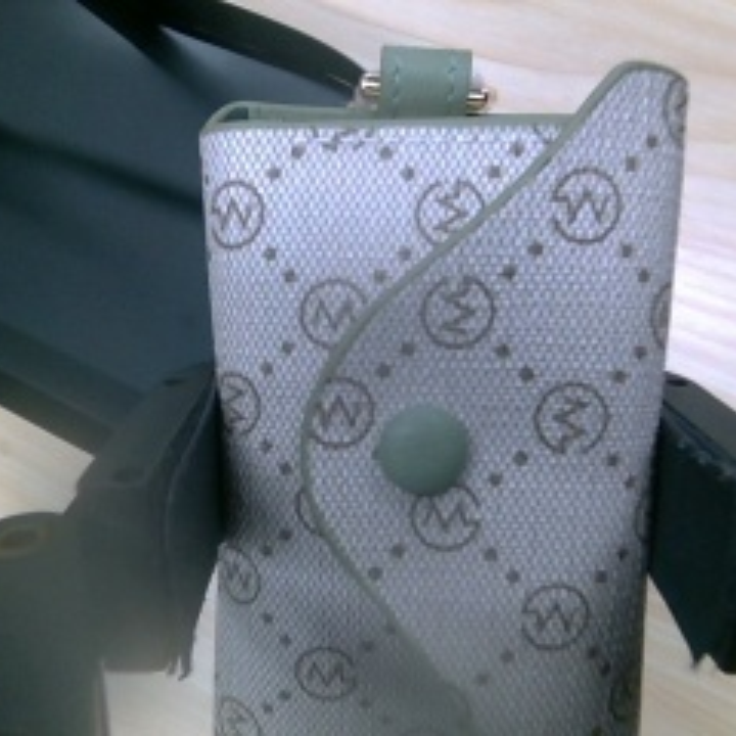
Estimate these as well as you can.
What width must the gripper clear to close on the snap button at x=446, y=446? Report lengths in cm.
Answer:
About 1.1 cm across.
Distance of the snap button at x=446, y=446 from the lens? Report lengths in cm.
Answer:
It's 7.6 cm away.
